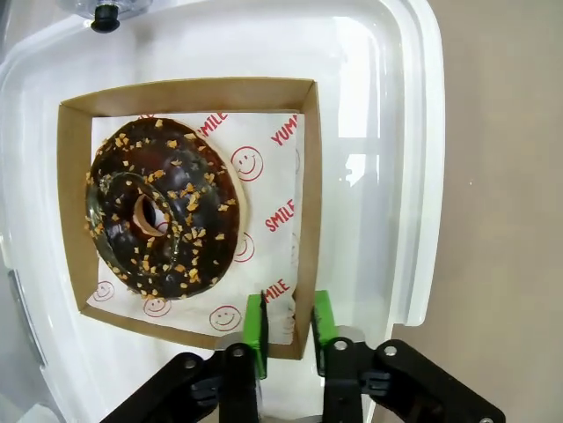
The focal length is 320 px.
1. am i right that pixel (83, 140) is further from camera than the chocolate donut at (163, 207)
yes
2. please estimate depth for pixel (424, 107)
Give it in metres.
Depth: 0.123 m.
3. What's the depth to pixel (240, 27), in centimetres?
Roughly 14.2 cm.
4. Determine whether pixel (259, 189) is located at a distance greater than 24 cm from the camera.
no
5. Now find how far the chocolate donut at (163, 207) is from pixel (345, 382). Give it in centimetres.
About 10.6 cm.
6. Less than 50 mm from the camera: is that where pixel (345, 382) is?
no
